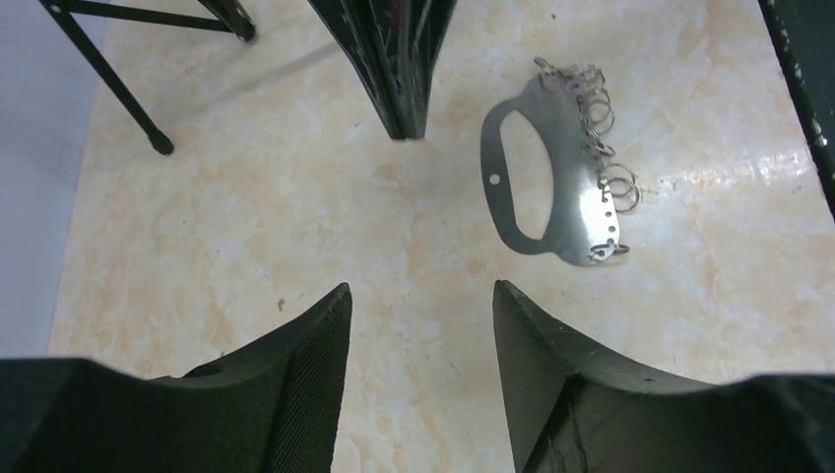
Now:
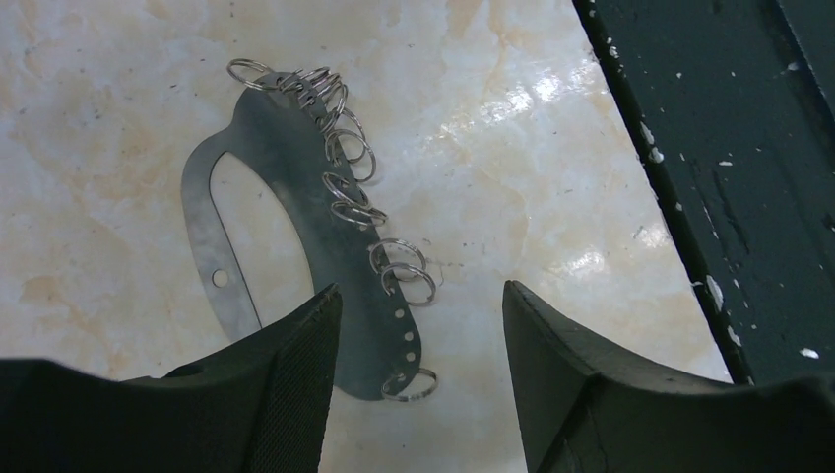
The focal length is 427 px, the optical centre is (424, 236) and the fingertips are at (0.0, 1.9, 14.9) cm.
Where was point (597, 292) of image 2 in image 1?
[756, 224]
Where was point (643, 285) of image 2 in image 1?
[795, 224]
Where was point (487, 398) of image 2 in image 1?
[658, 278]
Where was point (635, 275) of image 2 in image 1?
[790, 217]
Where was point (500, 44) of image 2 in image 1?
[712, 64]
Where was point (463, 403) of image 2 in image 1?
[641, 277]
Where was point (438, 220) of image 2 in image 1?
[647, 163]
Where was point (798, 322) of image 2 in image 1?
out of view
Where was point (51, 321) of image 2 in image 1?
[386, 189]
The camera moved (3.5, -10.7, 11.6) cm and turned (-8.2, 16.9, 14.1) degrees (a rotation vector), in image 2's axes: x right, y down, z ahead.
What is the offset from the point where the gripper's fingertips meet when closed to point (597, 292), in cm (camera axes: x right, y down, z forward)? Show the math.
Match in image 1: (756, 224)
Lens distortion: small
With the camera's turn undone = (756, 224) rotated by (8.2, -16.9, -14.1) degrees = (576, 113)
Shift in y = 113 − 292 = -179 px
Pixels from centre = 113 − 236 = -123 px
Depth = (focal length × move down − pixels from centre × move ahead) / shift = (427 × (-10.7) − (-123) × 11.6) / (-179) = (-4568.9 − (-1426.8)) / (-179) = -3142.1 / (-179) = 17.6 cm
Right of the camera = (x − centre x) × depth / focal length = (597 − 424) × 17.6 / 427 = 7.1 cm
Down from the camera = (y − centre y) × depth / focal length = (292 − 236) × 17.6 / 427 = 2.3 cm
From the fingertips = (right, down, depth) − fingertips = (7.1, 2.3, 17.6) − (0.0, 1.9, 14.9) = (7.1, 0.4, 2.7) cm
Would closing now pinch that exact spot? no
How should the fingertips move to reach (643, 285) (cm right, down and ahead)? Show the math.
Match in image 1: (795, 224)
Lens distortion: small
With the camera's turn undone = (795, 224) rotated by (8.2, -16.9, -14.1) degrees = (604, 107)
Shift in y = 107 − 285 = -178 px
Pixels from centre = 107 − 236 = -129 px
Depth = (focal length × move down − pixels from centre × move ahead) / shift = (427 × (-10.7) − (-129) × 11.6) / (-178) = (-4568.9 − (-1496.4)) / (-178) = -3072.5 / (-178) = 17.3 cm
Right of the camera = (x − centre x) × depth / focal length = (643 − 424) × 17.3 / 427 = 8.9 cm
Down from the camera = (y − centre y) × depth / focal length = (285 − 236) × 17.3 / 427 = 2.0 cm
From the fingertips = (right, down, depth) − fingertips = (8.9, 2.0, 17.3) − (0.0, 1.9, 14.9) = (8.9, 0.1, 2.4) cm
Would closing now pinch that exact spot? no
